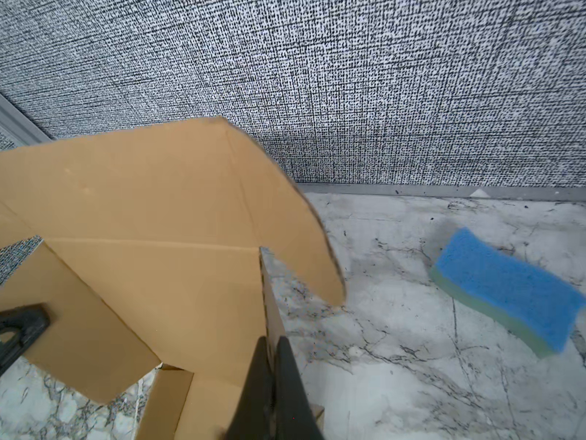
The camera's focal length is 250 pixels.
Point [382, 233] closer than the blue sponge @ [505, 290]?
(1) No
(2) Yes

1

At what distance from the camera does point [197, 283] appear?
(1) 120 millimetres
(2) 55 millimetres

1

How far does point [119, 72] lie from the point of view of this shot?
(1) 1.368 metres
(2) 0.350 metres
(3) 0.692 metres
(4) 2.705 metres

2

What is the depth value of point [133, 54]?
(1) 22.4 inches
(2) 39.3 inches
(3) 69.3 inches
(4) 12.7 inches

4

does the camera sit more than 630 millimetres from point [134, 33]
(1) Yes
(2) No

2

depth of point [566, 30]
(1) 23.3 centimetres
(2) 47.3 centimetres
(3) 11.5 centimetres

1

